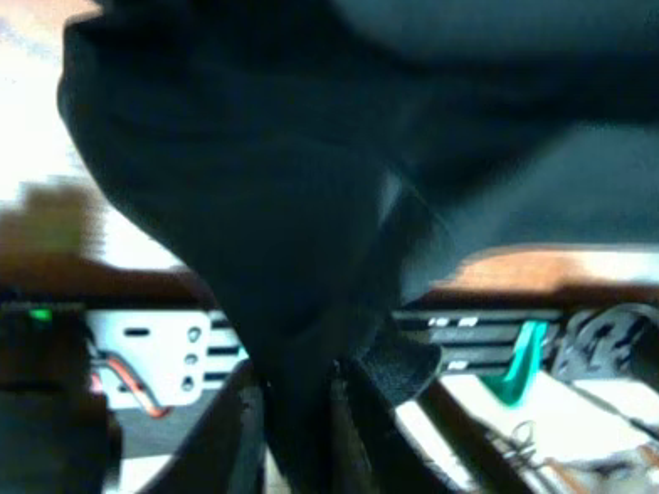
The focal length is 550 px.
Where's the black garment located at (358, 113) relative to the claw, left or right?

right

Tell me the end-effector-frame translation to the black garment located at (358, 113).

right by 1.5 inches, down by 1.2 inches, forward by 9.8 inches

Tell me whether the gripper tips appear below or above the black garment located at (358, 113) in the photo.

below

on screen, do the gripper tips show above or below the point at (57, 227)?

below

